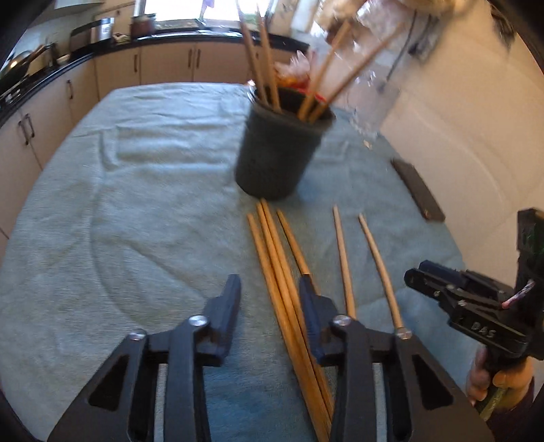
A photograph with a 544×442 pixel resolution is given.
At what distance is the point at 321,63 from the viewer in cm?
87.5

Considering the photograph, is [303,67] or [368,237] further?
[303,67]

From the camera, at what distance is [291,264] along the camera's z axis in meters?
0.18

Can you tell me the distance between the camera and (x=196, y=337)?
6.8cm

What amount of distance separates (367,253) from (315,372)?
0.14 meters

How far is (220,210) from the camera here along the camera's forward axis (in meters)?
0.20

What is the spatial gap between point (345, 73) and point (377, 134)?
532 mm

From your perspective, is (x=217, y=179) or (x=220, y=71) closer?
(x=217, y=179)

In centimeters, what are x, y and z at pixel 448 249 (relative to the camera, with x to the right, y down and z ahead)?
(31.8, 4.1, 27.2)

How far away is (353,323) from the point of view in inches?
2.91

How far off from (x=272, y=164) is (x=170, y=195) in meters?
0.11

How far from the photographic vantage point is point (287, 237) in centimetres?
19.9

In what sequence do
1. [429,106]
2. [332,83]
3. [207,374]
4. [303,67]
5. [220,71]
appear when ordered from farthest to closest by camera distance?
1. [220,71]
2. [303,67]
3. [332,83]
4. [429,106]
5. [207,374]

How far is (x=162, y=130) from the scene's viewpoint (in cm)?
25.2

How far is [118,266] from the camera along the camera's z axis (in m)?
0.14

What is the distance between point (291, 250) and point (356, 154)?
10.29 inches

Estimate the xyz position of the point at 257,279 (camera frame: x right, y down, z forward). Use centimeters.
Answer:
(-1.1, 4.4, 16.7)

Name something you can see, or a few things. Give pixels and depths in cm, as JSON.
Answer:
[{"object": "dark flat phone-like slab", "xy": [418, 190], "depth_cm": 33.2}, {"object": "pale green cloth", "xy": [136, 204], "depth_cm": 17.5}, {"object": "dark grey holder", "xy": [275, 153], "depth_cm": 17.3}]
